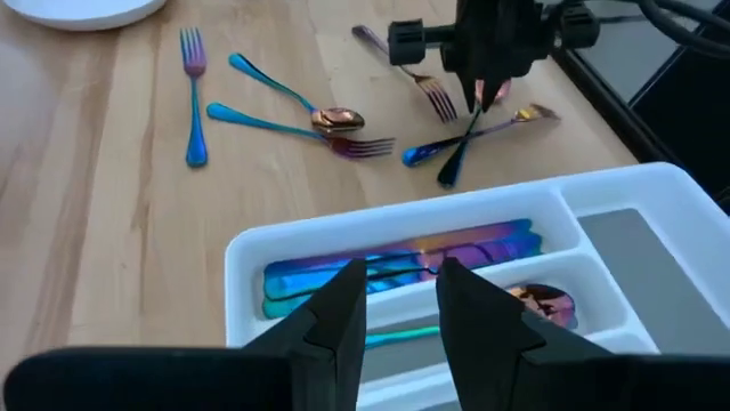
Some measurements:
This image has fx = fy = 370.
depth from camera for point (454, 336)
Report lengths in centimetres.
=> 8.8 cm
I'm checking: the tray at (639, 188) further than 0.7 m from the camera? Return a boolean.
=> false
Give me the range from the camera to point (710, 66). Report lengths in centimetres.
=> 117.6 cm
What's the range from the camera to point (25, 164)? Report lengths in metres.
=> 0.335 m
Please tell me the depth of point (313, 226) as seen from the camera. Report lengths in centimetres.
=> 26.8 cm
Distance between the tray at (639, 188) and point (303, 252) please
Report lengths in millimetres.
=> 307 mm
